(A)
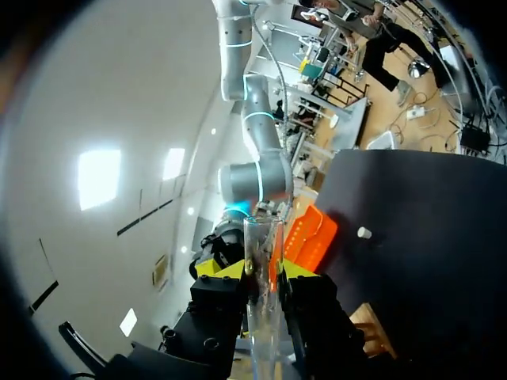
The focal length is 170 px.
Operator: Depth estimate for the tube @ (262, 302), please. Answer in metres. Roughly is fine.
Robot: 0.1
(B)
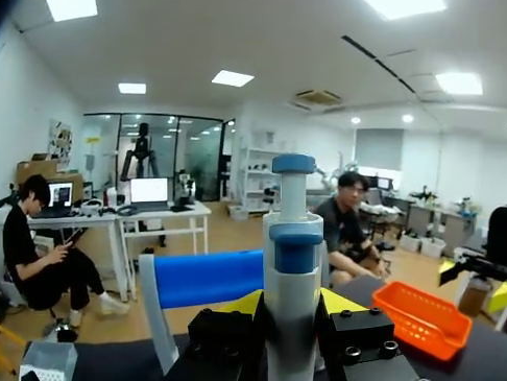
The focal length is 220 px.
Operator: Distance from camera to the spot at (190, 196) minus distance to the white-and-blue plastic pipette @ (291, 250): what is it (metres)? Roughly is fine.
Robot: 1.8
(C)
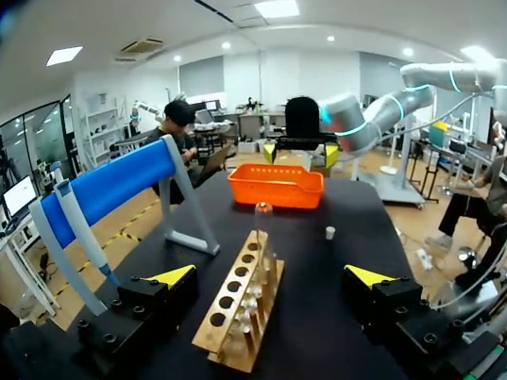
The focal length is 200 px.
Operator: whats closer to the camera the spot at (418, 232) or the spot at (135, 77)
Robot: spot at (418, 232)
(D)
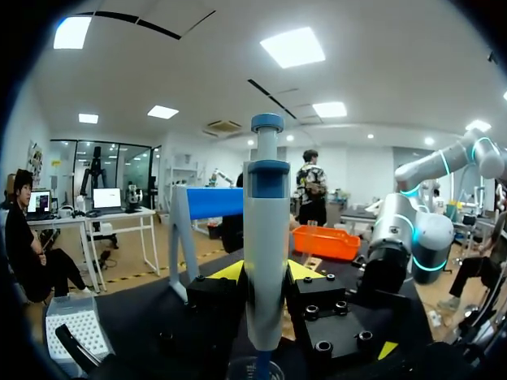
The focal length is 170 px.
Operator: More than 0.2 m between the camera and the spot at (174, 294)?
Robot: yes
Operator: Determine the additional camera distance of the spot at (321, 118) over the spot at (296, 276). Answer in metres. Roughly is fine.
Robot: 3.4
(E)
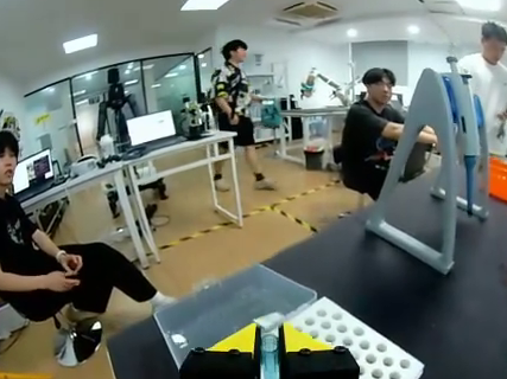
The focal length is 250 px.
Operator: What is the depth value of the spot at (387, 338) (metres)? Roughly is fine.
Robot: 0.2
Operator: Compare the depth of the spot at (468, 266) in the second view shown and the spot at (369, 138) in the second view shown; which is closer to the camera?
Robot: spot at (468, 266) in the second view shown
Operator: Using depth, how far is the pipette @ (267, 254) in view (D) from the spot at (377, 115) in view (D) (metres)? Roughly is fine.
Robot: 3.9
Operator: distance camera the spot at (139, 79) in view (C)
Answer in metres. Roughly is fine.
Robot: 4.1
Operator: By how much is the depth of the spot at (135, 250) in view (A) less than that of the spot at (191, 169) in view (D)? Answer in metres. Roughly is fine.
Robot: 2.6
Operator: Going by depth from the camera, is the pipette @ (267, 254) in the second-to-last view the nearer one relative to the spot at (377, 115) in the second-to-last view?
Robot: yes
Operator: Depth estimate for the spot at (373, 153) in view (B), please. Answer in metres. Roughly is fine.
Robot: 5.5
